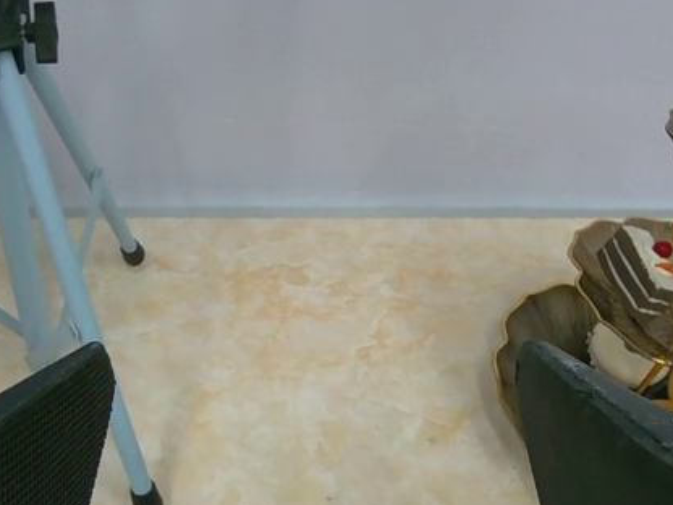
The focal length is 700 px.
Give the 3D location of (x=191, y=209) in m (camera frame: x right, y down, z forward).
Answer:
(-0.149, -0.044, 0.715)

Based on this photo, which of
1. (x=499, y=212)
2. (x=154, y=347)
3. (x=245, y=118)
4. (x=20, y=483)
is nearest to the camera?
(x=20, y=483)

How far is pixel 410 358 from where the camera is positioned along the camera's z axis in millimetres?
612

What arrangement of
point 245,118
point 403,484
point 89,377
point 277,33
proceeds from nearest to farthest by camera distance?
point 89,377, point 403,484, point 277,33, point 245,118

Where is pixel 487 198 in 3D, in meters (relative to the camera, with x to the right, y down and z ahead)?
(0.170, -0.061, 0.797)

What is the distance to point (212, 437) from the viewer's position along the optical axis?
0.52m

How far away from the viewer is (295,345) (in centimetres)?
60.0

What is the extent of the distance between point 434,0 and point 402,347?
30.8 cm

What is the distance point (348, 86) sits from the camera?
0.67 meters

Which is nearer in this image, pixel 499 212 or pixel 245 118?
pixel 245 118

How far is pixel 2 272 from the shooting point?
0.60 m

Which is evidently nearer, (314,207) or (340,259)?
(340,259)

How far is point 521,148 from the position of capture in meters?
0.76

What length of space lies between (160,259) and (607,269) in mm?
383

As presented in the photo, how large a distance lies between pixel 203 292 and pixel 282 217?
0.14 metres

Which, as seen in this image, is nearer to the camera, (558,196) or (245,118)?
(245,118)

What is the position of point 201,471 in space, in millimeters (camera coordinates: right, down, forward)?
(-99, 160, 502)

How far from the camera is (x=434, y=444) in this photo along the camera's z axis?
0.55 meters

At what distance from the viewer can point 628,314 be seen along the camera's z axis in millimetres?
488

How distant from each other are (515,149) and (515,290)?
6.36 inches

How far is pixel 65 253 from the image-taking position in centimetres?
37.0

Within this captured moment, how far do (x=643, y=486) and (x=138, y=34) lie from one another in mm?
583

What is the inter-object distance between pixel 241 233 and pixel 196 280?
7.7 cm
